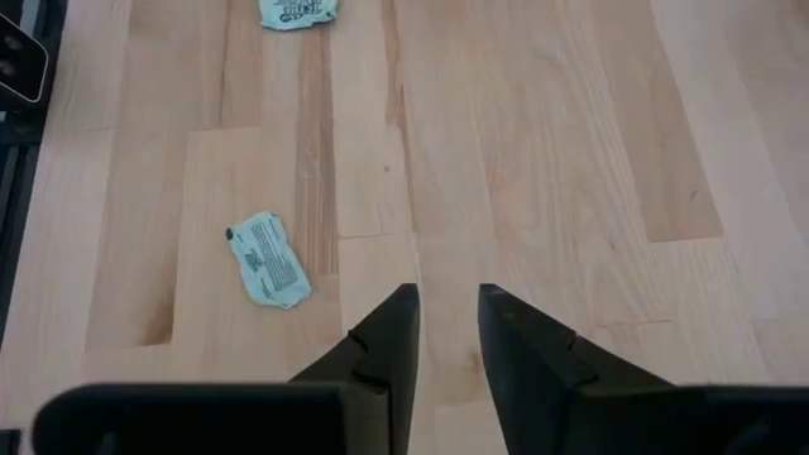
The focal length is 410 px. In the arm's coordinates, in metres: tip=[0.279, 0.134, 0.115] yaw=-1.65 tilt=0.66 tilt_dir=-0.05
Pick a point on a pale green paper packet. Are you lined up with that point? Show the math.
Pale green paper packet: at (273, 277)
Going straight down, the gripper lands at: (429, 329)
Error right in the picture ≈ -0.088 m
Error up in the picture ≈ 0.028 m
Picture right, in the arm's axes = (cos(yaw), sin(yaw)) = (cos(-1.65), sin(-1.65)) = (-0.079, -0.997)
Picture up, in the arm's axes = (-sin(yaw), cos(yaw)) = (0.997, -0.079)
Move = error right × picture right + error up × picture up = -0.088 × (-0.079, -0.997) + 0.028 × (0.997, -0.079) = (0.035, 0.086) m
Target = tip + move = (0.279, 0.134) + (0.035, 0.086) = (0.314, 0.220) m
Length of the move = √(0.035² + 0.086²) = 0.093 m
Lined up (within 0.02 m)? 0.093 ≥ 0.02, so no
